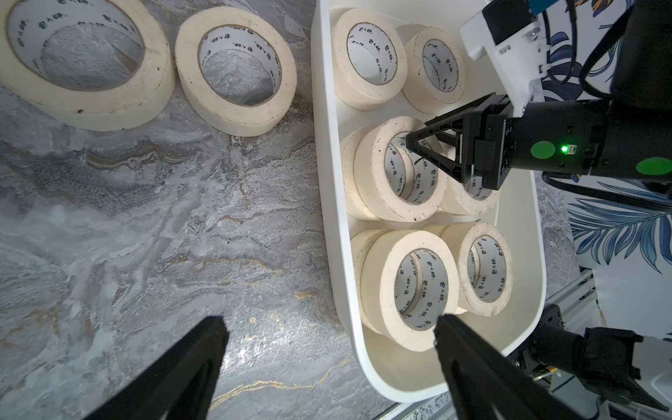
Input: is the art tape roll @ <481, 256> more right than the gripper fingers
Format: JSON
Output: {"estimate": true}
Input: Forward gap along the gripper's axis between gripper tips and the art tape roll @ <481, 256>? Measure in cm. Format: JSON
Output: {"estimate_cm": 20.5}
